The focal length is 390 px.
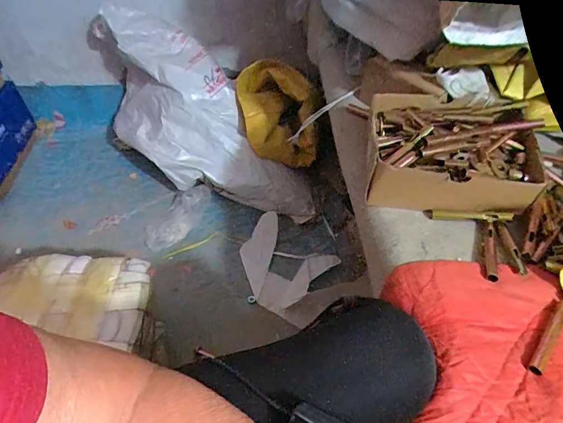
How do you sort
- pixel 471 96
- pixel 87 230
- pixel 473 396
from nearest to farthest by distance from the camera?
pixel 473 396, pixel 471 96, pixel 87 230

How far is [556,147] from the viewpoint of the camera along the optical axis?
559mm

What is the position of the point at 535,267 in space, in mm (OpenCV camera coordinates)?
(270, 59, 414)

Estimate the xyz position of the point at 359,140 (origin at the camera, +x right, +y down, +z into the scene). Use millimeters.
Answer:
(139, -127, 695)

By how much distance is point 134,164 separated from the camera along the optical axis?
1115 millimetres

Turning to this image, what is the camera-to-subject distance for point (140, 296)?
0.660 meters

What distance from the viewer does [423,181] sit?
44.2 cm

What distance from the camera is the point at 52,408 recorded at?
0.214 metres

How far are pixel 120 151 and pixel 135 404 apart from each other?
0.986 metres

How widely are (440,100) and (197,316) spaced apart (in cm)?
64.5

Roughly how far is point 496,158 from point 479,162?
2.5 centimetres

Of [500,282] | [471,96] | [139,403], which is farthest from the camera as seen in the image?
[471,96]

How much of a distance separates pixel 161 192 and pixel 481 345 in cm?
92.3

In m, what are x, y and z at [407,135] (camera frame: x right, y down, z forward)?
(0.163, -0.098, 0.504)

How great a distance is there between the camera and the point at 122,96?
45.63 inches

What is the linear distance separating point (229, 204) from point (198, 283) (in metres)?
0.231

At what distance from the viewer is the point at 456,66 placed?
1.864ft

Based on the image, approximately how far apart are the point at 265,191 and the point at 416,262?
0.632 m

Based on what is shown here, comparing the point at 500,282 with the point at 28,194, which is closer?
the point at 500,282

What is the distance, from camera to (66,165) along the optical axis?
117.8 centimetres

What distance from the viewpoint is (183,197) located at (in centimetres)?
102.4

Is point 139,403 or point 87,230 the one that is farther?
point 87,230

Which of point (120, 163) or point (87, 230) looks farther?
point (120, 163)
